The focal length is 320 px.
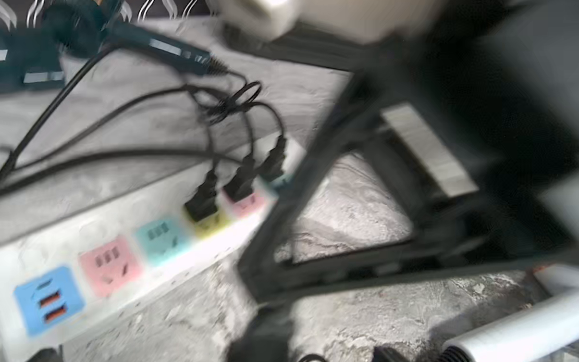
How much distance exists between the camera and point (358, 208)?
0.383 meters

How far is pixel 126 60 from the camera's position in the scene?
0.386 meters

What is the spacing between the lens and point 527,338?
315mm

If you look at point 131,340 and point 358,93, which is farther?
point 131,340

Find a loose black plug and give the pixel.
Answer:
[258,353]

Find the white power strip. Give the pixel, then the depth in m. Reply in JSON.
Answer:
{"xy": [113, 262], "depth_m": 0.208}

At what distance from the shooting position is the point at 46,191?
245mm

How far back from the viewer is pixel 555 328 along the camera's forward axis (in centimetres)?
33.4

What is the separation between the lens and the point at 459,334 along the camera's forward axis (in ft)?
1.092

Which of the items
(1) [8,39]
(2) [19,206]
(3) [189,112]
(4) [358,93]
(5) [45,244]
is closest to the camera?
(4) [358,93]

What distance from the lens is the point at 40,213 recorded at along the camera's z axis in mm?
232

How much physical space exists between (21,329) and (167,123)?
0.237m

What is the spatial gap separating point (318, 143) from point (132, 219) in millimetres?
185

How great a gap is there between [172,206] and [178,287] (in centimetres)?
6.2

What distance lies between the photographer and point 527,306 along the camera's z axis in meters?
0.389

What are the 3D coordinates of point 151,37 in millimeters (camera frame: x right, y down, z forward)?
(-171, -166, 374)

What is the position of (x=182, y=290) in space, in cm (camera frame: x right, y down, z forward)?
(-8.7, 8.3, 24.7)

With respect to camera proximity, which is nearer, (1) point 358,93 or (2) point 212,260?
(1) point 358,93

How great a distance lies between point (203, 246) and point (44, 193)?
5.88 inches
